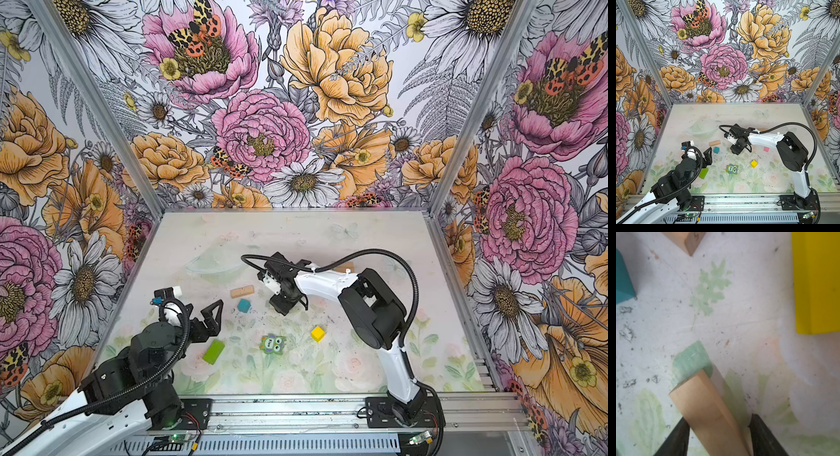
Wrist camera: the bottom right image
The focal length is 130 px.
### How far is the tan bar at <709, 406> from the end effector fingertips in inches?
0.9

